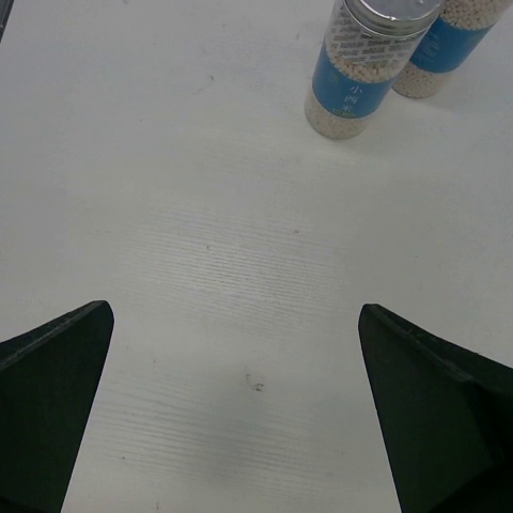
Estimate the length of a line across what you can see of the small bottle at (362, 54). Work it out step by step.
True size ≈ 5.5 cm
Edge pixels: (326, 31), (396, 76)
Apparent size = √((396 − 326)² + (76 − 31)²) = 83 px
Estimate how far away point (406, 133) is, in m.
0.361
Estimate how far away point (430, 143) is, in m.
0.360
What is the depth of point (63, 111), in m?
0.357
